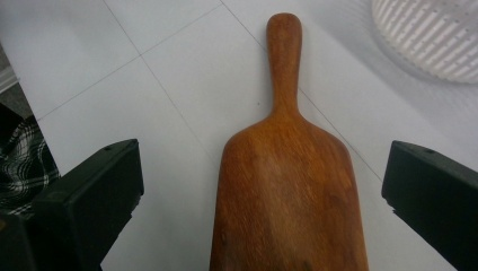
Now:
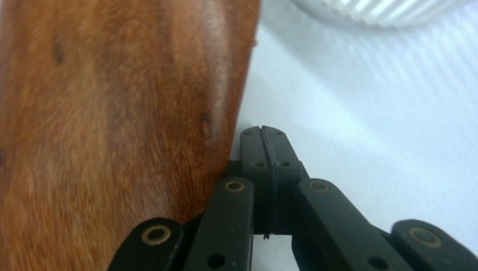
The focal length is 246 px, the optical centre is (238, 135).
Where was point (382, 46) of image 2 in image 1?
[460, 94]
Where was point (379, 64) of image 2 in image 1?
[458, 104]
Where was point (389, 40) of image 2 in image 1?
[464, 90]
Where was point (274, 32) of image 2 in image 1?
[387, 82]
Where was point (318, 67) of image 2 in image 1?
[416, 104]
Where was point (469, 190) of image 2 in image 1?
out of view
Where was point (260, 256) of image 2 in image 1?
[385, 221]
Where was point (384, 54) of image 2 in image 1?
[462, 99]
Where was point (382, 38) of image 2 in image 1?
[459, 89]
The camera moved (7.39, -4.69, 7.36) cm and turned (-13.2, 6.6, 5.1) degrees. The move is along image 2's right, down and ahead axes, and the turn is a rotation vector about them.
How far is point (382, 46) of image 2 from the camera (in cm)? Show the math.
Same point in image 1: (460, 94)
Lens distortion: small
With the camera's turn undone = (460, 94) rotated by (13.2, -6.6, -5.1) degrees = (420, 21)
Shift in x = 420 − 382 = 38 px
Pixels from centre = 420 − 238 = 182 px
Depth = (focal length × move right − pixels from centre × move ahead) / shift = (246 × 7.39 − 182 × 7.36) / 38 = (1817.94 − 1339.52) / 38 = 478.42 / 38 = 12.6 cm
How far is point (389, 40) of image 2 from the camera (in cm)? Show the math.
Same point in image 1: (464, 90)
Lens distortion: small
With the camera's turn undone = (464, 90) rotated by (13.2, -6.6, -5.1) degrees = (424, 16)
Shift in x = 424 − 389 = 35 px
Pixels from centre = 424 − 238 = 186 px
Depth = (focal length × move right − pixels from centre × move ahead) / shift = (246 × 7.39 − 186 × 7.36) / 35 = (1817.94 − 1368.96) / 35 = 448.98 / 35 = 12.8 cm
